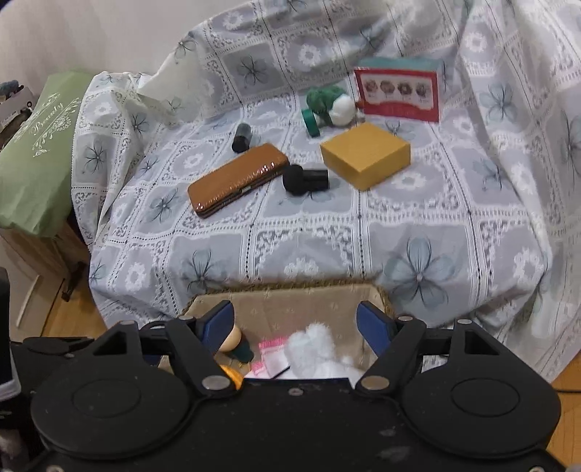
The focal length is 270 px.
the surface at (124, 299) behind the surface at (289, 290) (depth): 5.8cm.
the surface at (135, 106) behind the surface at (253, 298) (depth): 21.9cm.
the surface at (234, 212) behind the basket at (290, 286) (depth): 5.9cm.
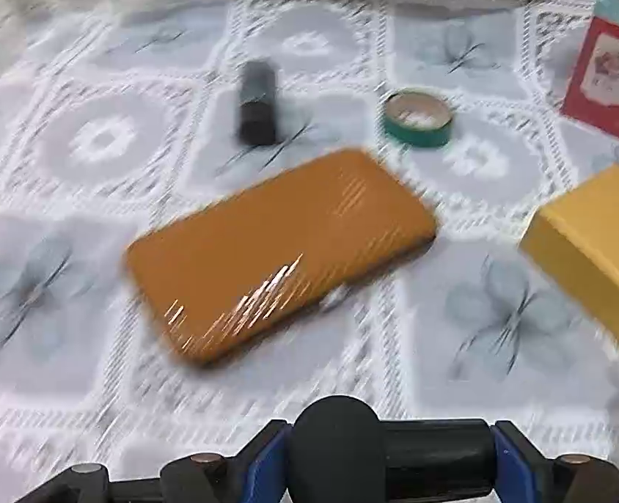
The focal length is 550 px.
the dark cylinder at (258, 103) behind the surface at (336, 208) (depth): 5.6cm.
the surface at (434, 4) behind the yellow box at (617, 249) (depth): 17.6cm.
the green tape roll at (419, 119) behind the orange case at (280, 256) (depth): 8.6cm.
